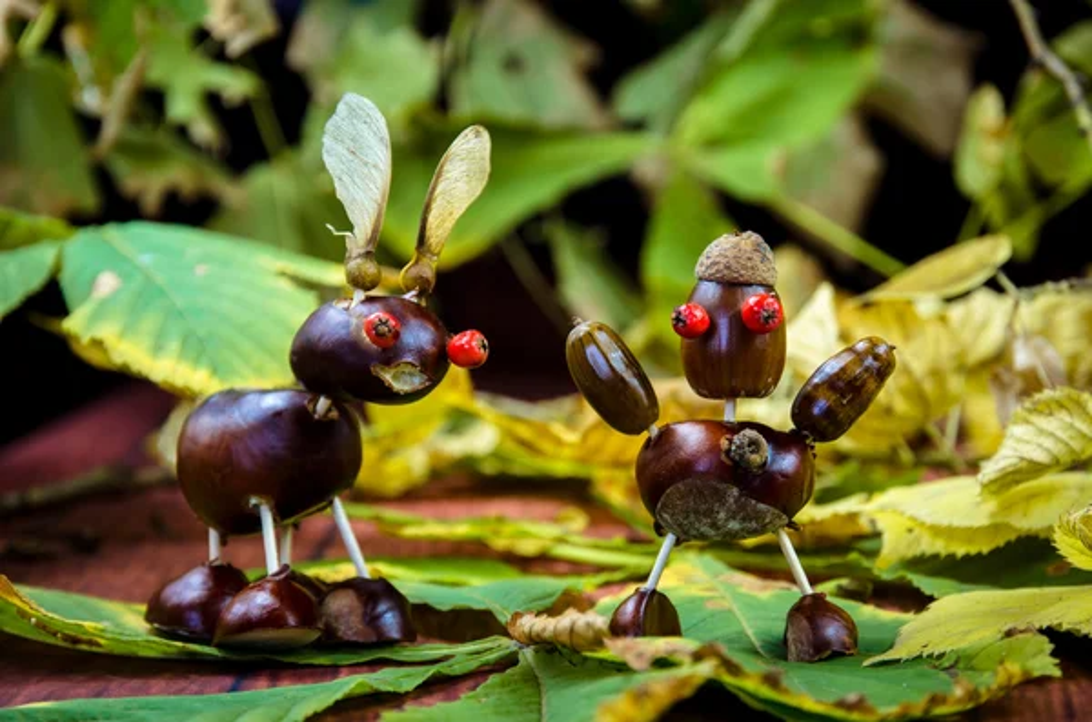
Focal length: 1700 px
The z-distance from the camera to the maple seed wing at (x=359, y=166) is thirty-one centimetres.
Of the green leaf at (x=825, y=681) and pixel (x=1043, y=510), the one with the larger depth is pixel (x=1043, y=510).
Measured from the camera, the closer of the chestnut foot at (x=270, y=615) and pixel (x=208, y=253) is the chestnut foot at (x=270, y=615).
The distance from the camera to the acorn nut at (x=610, y=377) comes out to thirty centimetres.
